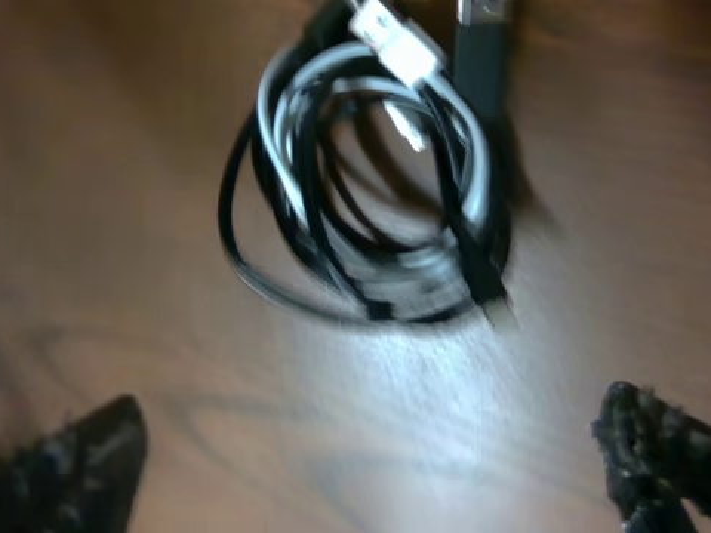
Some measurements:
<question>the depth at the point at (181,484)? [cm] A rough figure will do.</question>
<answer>30 cm</answer>
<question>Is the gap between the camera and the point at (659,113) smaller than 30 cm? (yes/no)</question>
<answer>Yes</answer>
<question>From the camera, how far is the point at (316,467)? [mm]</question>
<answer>254 mm</answer>
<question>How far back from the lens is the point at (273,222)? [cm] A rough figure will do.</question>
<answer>21 cm</answer>
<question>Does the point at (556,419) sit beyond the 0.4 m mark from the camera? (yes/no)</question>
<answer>No</answer>
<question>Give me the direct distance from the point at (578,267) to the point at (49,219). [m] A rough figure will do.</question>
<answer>0.27 m</answer>
